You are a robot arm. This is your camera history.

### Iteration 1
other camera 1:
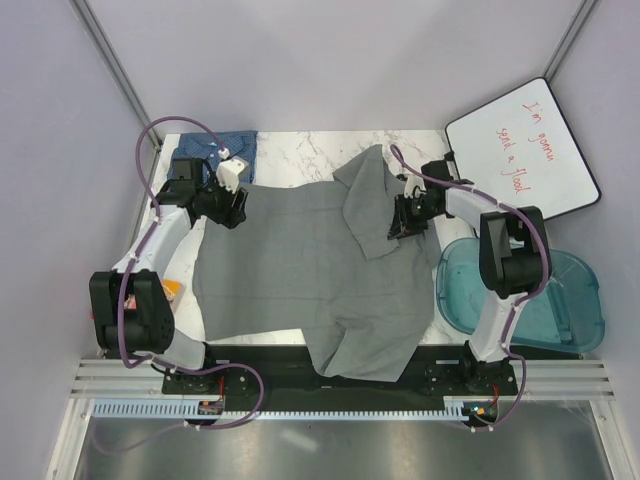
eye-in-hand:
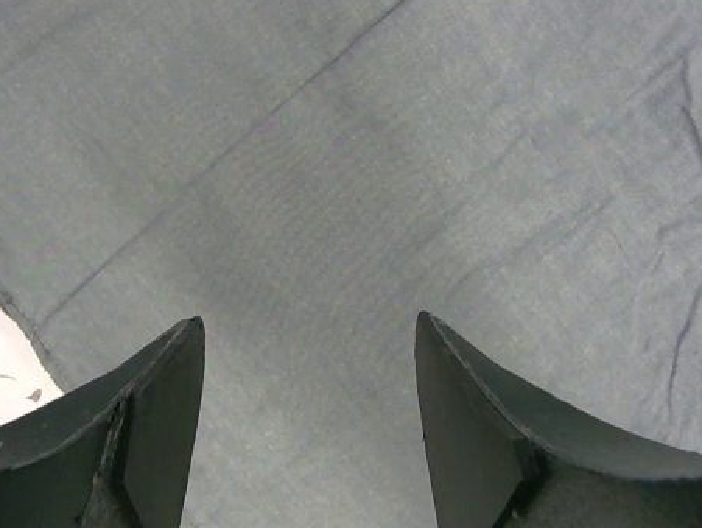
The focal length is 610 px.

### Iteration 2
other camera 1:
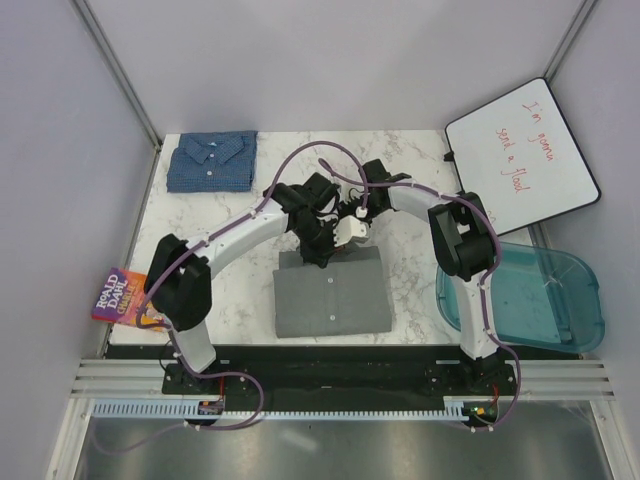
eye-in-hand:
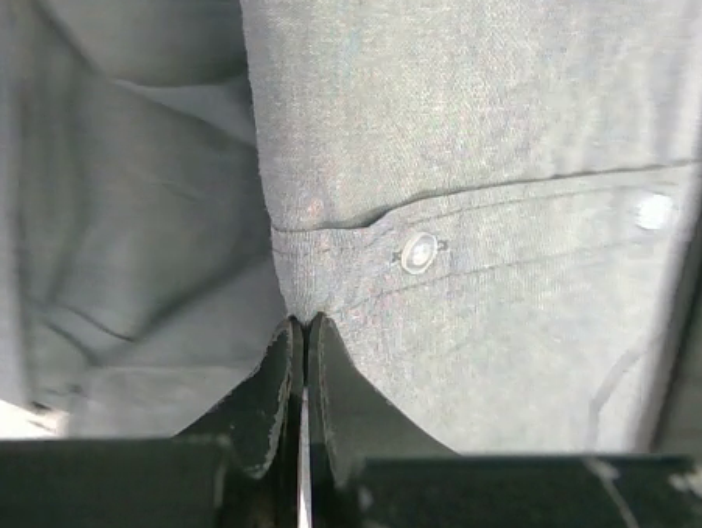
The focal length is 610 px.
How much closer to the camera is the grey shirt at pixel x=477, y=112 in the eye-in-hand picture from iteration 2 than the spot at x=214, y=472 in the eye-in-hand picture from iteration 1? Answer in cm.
6.5 cm
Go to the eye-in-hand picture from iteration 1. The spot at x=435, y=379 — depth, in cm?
12.4 cm
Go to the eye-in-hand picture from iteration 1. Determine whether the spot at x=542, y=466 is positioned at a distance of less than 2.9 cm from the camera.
nope
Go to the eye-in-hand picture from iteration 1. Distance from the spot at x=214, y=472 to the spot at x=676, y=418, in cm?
21.2 cm
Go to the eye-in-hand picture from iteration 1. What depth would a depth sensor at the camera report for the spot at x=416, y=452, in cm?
28.2 cm
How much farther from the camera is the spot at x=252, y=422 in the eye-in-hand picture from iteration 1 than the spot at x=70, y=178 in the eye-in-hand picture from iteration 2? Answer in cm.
6.6 cm
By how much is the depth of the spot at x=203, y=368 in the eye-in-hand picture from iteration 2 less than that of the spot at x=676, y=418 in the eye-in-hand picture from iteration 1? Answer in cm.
4.3 cm
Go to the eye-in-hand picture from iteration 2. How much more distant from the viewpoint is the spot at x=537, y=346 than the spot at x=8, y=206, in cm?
6.2 cm
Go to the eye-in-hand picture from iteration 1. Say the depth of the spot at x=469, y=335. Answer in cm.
27.7 cm
